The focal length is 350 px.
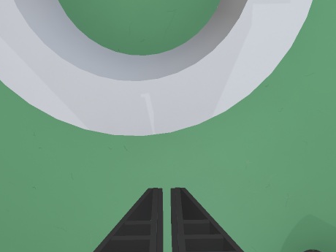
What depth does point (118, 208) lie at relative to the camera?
0.627ft

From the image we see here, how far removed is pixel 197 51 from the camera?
128mm

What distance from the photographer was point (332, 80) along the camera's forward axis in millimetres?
168

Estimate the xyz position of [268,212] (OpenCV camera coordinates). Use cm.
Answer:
(5.4, 4.7, 19.4)

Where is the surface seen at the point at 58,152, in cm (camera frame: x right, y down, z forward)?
(-5.5, 1.3, 17.8)

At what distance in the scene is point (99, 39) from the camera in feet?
0.520

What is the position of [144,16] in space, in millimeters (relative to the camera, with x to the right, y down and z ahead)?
(-11, -49, 155)

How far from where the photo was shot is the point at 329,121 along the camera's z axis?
0.175 m

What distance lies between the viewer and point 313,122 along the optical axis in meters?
0.175

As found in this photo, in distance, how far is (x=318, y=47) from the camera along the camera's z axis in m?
0.162

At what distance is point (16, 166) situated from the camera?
18.1 centimetres

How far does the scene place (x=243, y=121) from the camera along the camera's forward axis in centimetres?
17.4
